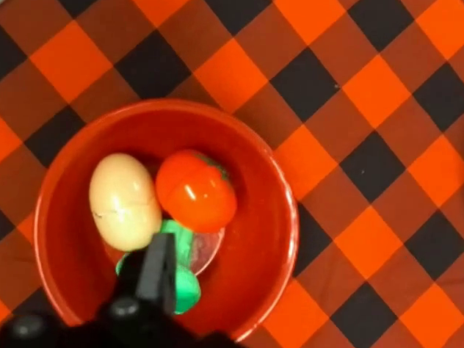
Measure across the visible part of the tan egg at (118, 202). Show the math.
Physical span ≈ 4.2 cm
Edges: (90, 211), (154, 193)
Apparent span = √((154 - 90)² + (211 - 193)²) = 66 px
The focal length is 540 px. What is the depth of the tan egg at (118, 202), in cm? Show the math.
Depth = focal length × physical span / apparent span = 540 × 4.2 / 66 = 34.4 cm
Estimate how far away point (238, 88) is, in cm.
39.5
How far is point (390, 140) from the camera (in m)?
0.413
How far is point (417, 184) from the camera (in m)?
0.417
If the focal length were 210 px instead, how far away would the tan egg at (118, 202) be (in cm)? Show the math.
Depth = focal length × physical span / apparent span = 210 × 4.2 / 66 = 13.4 cm
